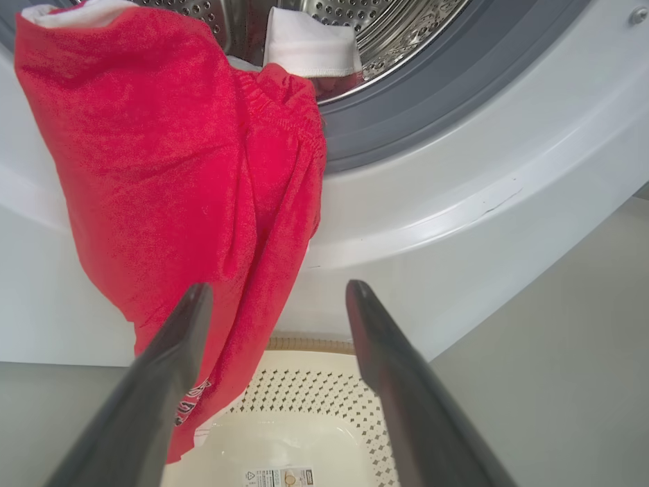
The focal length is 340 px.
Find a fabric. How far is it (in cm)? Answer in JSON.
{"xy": [184, 137], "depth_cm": 17.0}
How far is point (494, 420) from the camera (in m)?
0.481
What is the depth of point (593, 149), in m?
0.207
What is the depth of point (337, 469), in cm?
39.3
